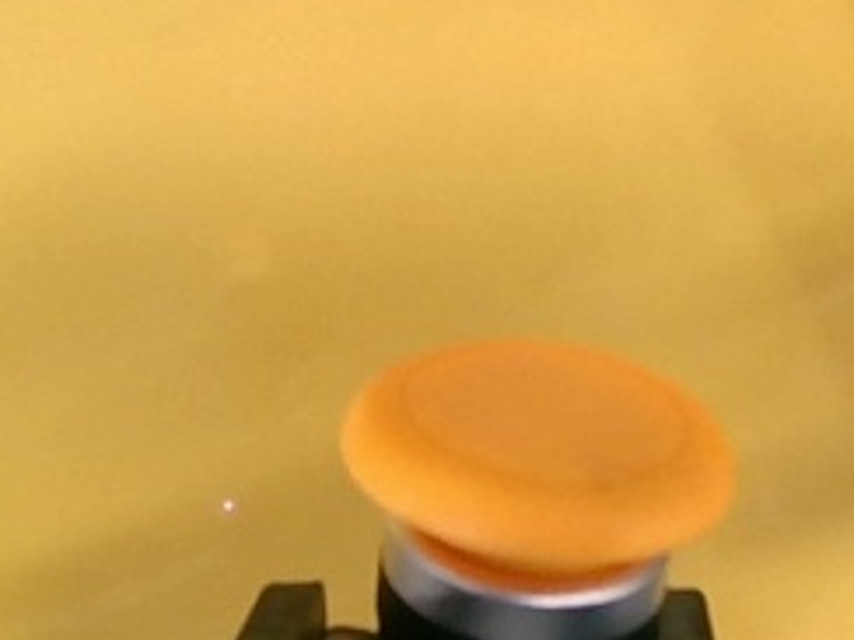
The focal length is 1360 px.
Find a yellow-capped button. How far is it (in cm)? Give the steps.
Location: (544, 459)
Opposite edges: (344, 459), (733, 459)
Size in the image = 733 - 344 = 389 px
Actual size: about 4.0 cm
Depth = focal length * actual size / size in the image = 1360 * 4.0 / 389 = 14.0 cm
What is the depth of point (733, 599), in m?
0.25
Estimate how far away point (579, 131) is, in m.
0.22
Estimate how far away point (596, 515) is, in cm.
13.2
